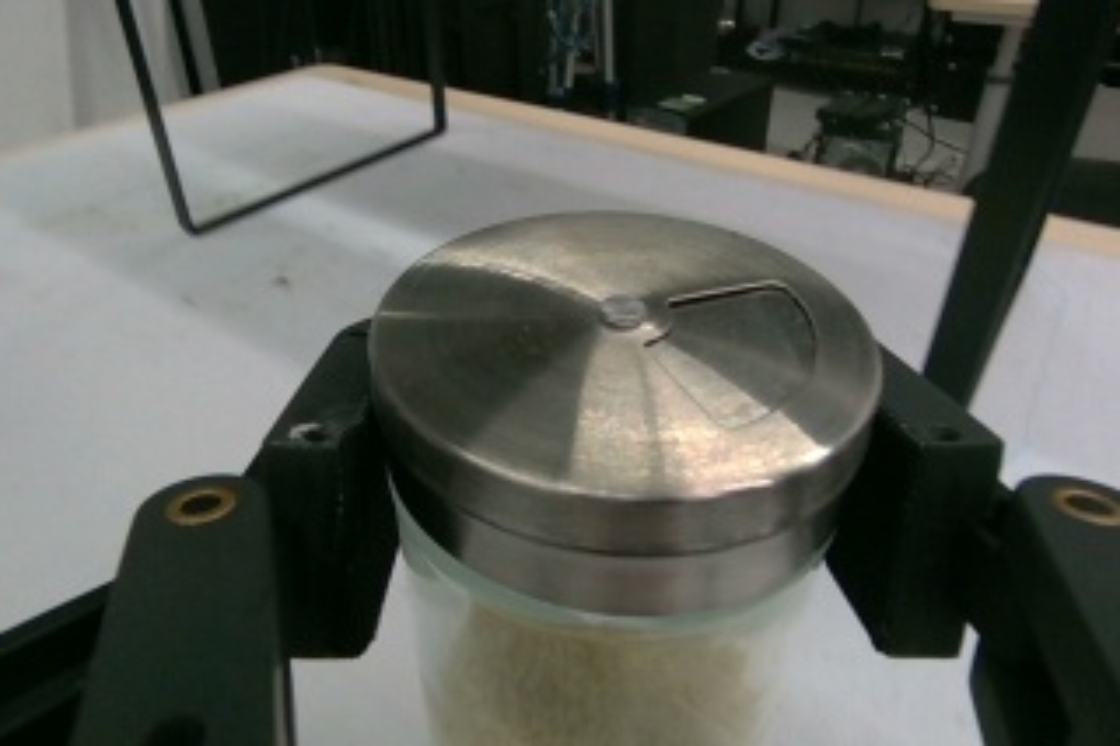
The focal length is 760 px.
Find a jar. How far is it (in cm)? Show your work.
Pixel: (624, 369)
Edge pixels: (393, 479), (848, 479)
Apparent size = 848 - 393 = 455 px
Actual size ≈ 4.3 cm
Depth = focal length * actual size / apparent size = 760 * 4.3 / 455 = 7.2 cm
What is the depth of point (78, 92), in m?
1.587
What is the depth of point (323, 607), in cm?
7.3
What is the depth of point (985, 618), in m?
0.068
